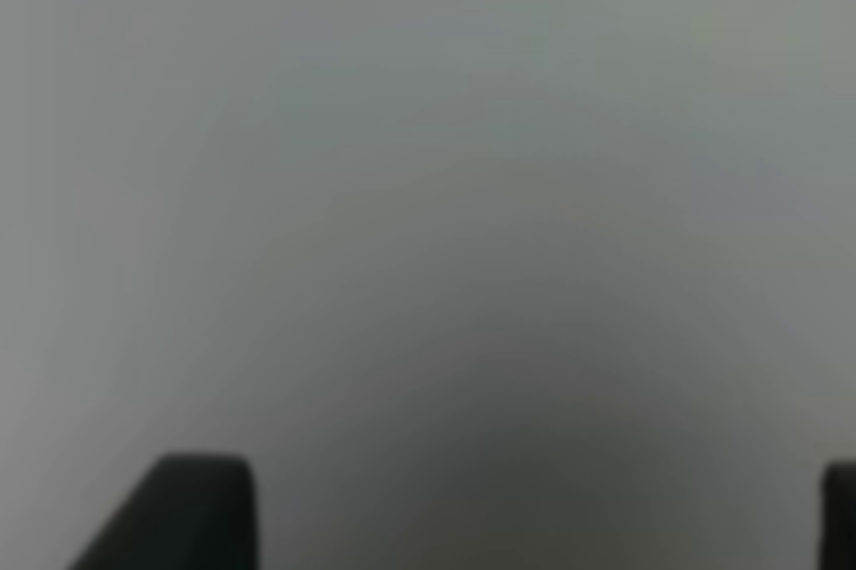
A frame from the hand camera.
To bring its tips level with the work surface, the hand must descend 21.4 cm.
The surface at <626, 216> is 0.0 cm above the work surface.
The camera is 33.4 cm above the work surface.
